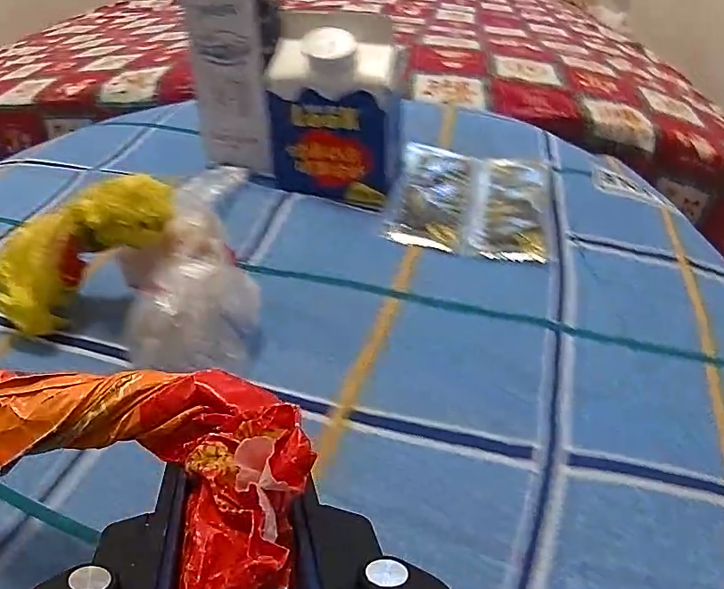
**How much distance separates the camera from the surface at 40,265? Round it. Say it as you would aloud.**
Eight inches.

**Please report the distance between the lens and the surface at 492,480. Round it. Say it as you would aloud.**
Seven inches.

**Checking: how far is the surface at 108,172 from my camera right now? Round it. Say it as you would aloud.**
Fourteen inches.

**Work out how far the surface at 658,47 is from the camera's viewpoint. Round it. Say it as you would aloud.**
Eighty-three inches.

